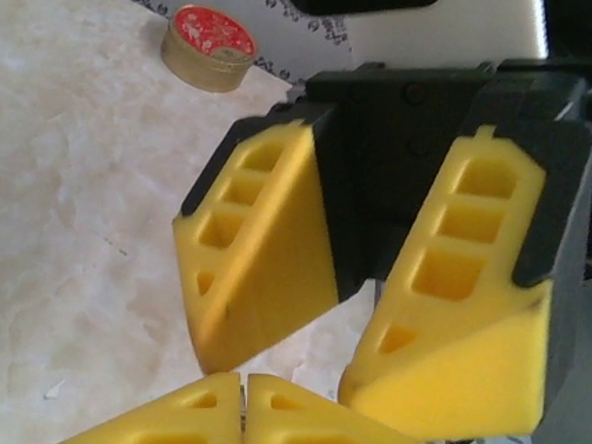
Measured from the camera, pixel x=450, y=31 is 15 cm away.
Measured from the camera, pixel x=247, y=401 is 8 cm away.
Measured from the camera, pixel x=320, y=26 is 66 cm away.
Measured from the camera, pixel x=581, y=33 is 18 cm away.
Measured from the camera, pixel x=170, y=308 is 39 cm away.
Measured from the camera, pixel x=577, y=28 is 18 cm away.
